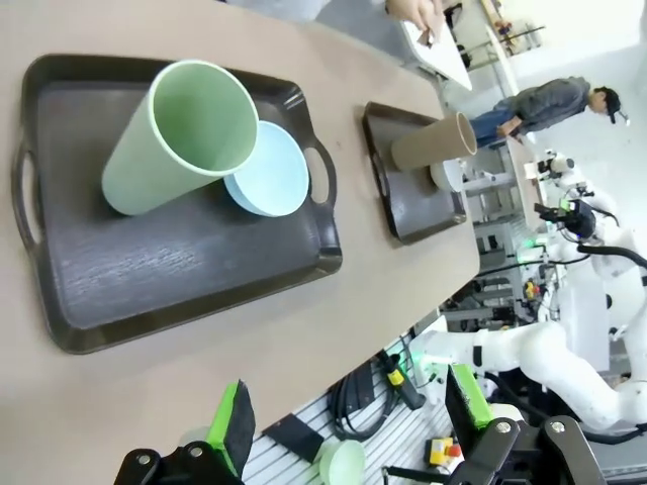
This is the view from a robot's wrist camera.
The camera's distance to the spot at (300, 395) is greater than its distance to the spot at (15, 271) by 22.4 centimeters.
